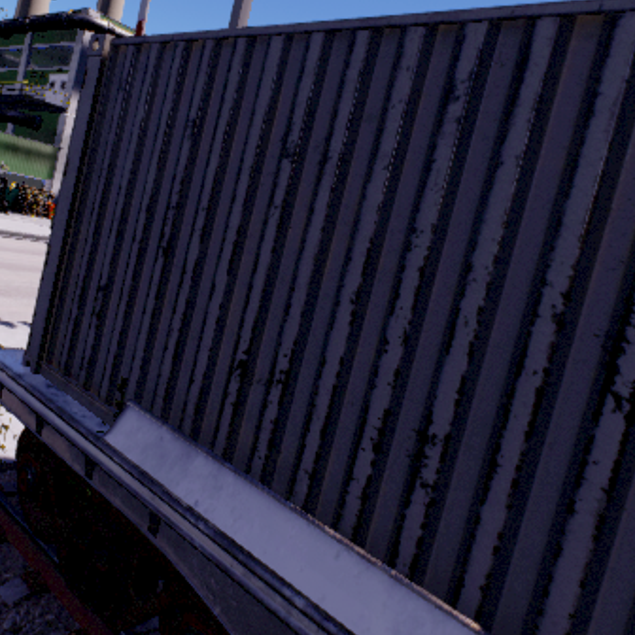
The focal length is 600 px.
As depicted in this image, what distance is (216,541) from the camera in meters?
3.06

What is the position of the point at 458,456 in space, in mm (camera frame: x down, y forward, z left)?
(546, 2663, -540)

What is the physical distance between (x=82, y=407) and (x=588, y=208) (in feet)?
10.8

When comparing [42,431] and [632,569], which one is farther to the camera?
[42,431]

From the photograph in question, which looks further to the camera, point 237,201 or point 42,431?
point 42,431

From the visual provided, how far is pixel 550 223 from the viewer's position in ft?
8.09

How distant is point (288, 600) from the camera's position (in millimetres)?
2806

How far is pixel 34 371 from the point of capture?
4453 mm

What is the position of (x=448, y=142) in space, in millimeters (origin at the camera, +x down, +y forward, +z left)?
(-758, 2670, -544)

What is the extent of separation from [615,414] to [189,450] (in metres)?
2.08

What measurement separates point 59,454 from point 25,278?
14839mm

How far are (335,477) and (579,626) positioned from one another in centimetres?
104

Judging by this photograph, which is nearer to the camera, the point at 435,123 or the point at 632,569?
the point at 632,569

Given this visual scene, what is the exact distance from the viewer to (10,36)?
4543 centimetres

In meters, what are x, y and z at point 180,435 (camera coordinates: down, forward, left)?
(0.67, 3.49, 0.81)

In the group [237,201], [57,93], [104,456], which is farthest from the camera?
[57,93]

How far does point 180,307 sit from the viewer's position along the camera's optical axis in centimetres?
360

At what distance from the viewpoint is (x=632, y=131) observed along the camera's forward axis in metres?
2.33

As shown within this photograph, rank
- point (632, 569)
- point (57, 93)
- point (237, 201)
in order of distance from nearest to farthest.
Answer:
point (632, 569) → point (237, 201) → point (57, 93)

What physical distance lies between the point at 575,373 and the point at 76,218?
345 centimetres

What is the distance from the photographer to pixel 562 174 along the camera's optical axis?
2451 millimetres

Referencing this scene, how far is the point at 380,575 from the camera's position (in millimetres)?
2751

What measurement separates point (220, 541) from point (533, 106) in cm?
240
